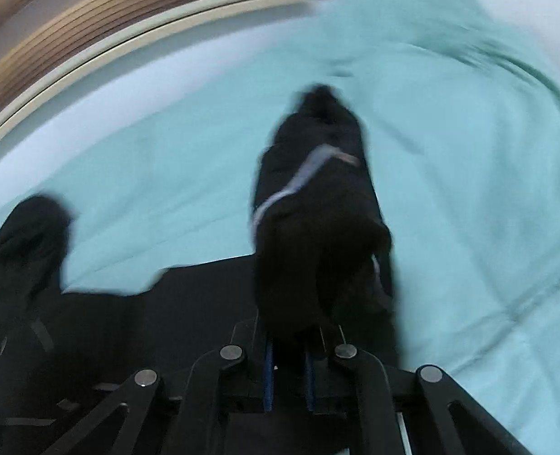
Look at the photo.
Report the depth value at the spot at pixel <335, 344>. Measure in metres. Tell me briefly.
0.081 meters from the camera.

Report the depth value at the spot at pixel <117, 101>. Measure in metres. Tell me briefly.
0.551 meters from the camera.

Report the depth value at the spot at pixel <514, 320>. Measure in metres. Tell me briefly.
0.191 meters from the camera.

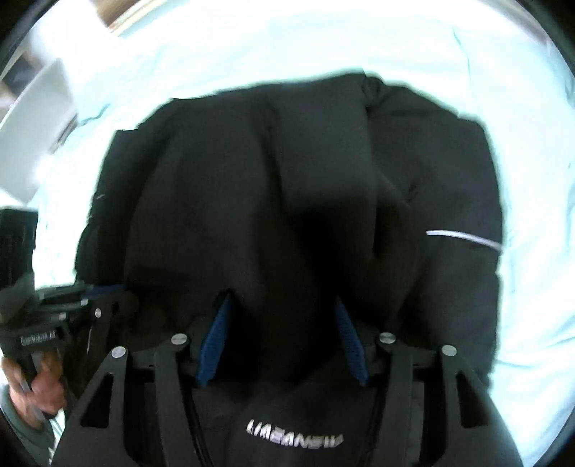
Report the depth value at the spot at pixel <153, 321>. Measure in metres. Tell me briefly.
0.136 meters from the camera.

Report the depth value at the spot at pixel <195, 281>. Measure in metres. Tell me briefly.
0.137 meters from the camera.

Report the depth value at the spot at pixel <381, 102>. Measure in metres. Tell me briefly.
0.172 meters from the camera.

